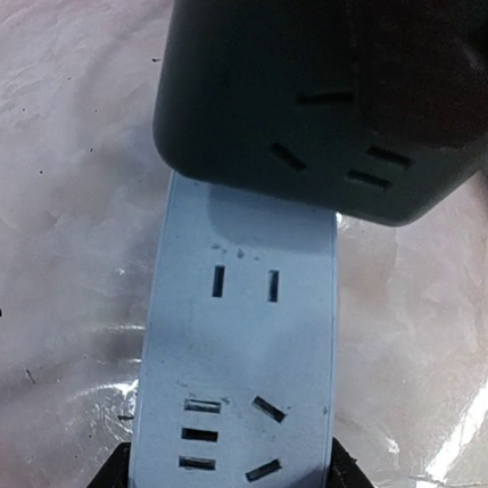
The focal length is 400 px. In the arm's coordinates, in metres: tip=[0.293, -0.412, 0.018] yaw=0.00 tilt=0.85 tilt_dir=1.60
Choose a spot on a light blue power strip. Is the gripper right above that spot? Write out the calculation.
Light blue power strip: at (231, 447)
Where the gripper would land: (225, 458)
Gap right in the picture ≈ 0.002 m
Gap up in the picture ≈ 0.004 m
Picture right, in the arm's axes = (cos(yaw), sin(yaw)) = (cos(0.00), sin(0.00)) = (1.000, 0.000)
Picture up, in the arm's axes = (-sin(yaw), cos(yaw)) = (0.000, 1.000)
Move = gap right × picture right + gap up × picture up = 0.002 × (1.000, 0.000) + 0.004 × (0.000, 1.000) = (0.002, 0.004) m
Goal = tip + move = (0.293, -0.412) + (0.002, 0.004) = (0.295, -0.408) m
Distance to move = √(0.002² + 0.004²) = 0.004 m
Lined up (within 0.02 m)? 0.004 < 0.02, so yes
